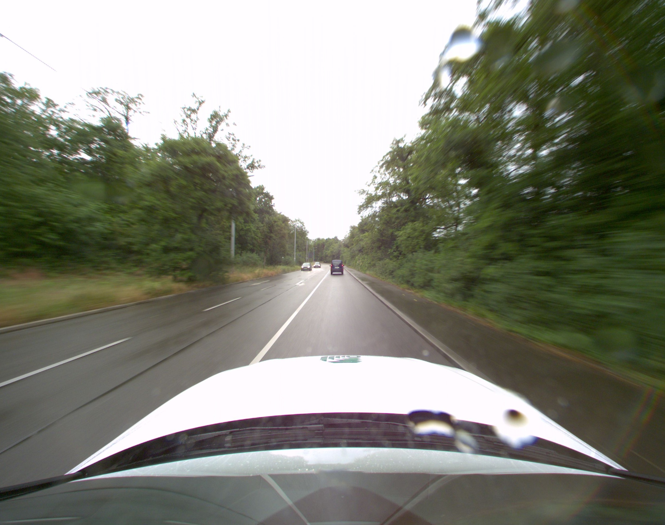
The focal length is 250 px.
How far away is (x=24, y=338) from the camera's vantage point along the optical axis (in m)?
5.32

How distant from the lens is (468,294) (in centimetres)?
805

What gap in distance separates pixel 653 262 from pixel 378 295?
25.9 feet

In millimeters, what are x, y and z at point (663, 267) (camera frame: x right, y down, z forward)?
(4426, 86, 3373)

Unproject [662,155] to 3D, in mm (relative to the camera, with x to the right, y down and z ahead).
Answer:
(4949, -1581, 3784)

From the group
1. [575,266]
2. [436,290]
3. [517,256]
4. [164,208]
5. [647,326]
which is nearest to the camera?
[647,326]

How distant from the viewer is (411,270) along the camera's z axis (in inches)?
535

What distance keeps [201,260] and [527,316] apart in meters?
14.4

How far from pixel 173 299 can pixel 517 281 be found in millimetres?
12280

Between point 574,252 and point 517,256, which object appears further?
point 517,256

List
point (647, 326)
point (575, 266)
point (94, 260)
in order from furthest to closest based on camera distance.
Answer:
1. point (94, 260)
2. point (575, 266)
3. point (647, 326)

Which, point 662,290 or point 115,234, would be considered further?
point 115,234

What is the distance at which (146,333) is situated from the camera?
5509 millimetres

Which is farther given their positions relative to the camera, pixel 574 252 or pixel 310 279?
pixel 310 279

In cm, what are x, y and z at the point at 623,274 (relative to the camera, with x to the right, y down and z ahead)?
(412, 19, 359)

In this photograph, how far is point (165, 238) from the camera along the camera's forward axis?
1248 cm

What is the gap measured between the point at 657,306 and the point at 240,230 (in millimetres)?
38425

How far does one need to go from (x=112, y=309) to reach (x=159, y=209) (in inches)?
253

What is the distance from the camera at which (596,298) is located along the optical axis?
3.95 metres

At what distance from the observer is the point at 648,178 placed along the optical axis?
4417mm

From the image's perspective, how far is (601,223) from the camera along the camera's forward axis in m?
4.48

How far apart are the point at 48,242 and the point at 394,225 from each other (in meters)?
20.9

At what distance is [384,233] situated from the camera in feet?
68.6
